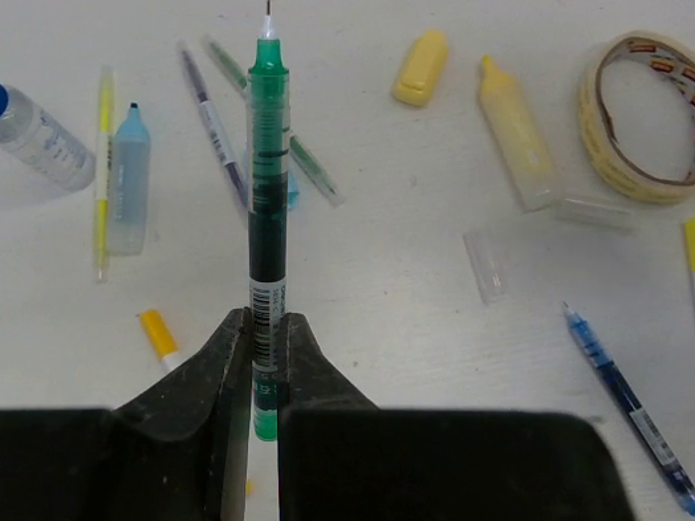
Input: width of the yellow highlighter at <418, 76>?
Output: Roughly 2.2 cm
Input: What is the true 3D distance from the blue pen at <689, 499> to the yellow highlighter at <418, 76>?
Output: Roughly 27.5 cm
Input: Tell me how long the yellow highlighter at <418, 76> is, end to end.
Output: Roughly 4.8 cm
Input: Can you tell how far the yellow highlighter at <418, 76> is from the camera?
Output: Roughly 32.1 cm
